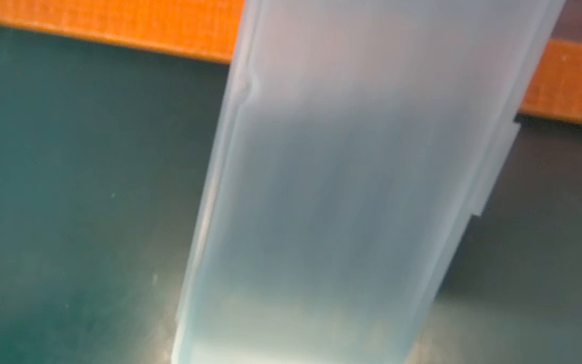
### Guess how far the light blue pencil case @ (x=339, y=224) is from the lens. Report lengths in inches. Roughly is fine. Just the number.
4

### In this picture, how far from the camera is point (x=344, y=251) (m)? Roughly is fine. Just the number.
0.11

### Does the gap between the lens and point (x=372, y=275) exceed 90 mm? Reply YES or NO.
YES.

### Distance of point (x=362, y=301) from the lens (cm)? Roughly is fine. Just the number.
11

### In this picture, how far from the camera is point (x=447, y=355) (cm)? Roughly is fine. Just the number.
13

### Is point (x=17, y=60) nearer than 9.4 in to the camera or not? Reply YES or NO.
YES.

